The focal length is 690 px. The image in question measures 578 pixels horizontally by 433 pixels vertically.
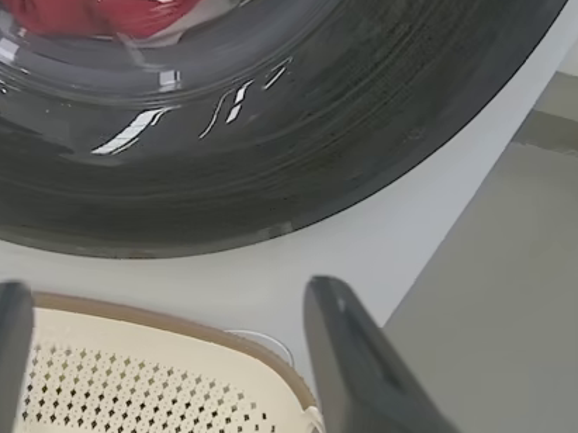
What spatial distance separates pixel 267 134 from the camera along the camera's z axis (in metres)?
0.397

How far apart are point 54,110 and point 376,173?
0.637ft

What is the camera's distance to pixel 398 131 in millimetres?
398

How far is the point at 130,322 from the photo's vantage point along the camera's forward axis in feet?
1.720

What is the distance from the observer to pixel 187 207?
1.356 ft

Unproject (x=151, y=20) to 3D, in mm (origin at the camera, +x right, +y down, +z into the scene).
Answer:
(-92, -132, 449)

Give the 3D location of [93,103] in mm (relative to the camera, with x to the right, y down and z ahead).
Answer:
(-118, -68, 401)

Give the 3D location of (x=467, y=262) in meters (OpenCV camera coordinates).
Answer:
(0.239, 0.063, 0.993)

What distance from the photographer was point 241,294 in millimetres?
536

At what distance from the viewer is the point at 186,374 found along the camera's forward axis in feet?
1.817

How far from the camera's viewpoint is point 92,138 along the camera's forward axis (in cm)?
39.3

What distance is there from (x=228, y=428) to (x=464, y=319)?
419 millimetres

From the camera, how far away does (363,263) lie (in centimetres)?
52.9

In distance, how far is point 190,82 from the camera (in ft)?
1.379
